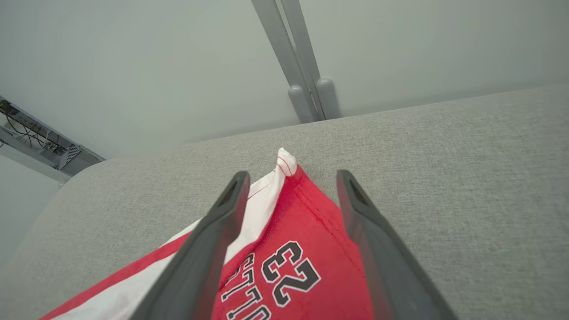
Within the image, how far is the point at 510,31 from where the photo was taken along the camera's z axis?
1.159ft

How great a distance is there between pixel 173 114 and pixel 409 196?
69.9 centimetres

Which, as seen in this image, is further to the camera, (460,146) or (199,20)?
(199,20)

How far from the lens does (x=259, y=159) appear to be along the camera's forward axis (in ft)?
0.848

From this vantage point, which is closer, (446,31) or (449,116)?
(449,116)

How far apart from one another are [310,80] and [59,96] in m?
0.822

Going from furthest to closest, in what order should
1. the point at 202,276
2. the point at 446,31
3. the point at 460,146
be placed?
1. the point at 446,31
2. the point at 460,146
3. the point at 202,276

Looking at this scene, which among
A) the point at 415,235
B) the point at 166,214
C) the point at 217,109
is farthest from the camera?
the point at 217,109

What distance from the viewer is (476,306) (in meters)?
0.121

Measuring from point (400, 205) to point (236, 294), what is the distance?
5.65 inches

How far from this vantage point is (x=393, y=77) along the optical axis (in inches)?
18.36

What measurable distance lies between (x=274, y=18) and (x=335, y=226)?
1.330ft

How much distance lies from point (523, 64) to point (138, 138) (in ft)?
3.635

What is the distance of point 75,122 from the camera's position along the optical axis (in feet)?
2.633

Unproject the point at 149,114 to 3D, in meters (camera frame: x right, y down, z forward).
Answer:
(-0.438, -0.146, 0.703)

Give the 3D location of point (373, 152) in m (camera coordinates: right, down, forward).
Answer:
(0.086, -0.007, 0.213)

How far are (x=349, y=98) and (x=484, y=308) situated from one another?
480 mm

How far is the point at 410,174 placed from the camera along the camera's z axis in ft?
0.605

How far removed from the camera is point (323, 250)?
163mm

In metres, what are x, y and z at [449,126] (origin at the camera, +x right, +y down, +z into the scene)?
(0.156, -0.031, 0.204)

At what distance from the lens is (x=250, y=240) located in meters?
0.184

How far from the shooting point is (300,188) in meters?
0.206

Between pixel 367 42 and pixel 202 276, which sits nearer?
pixel 202 276
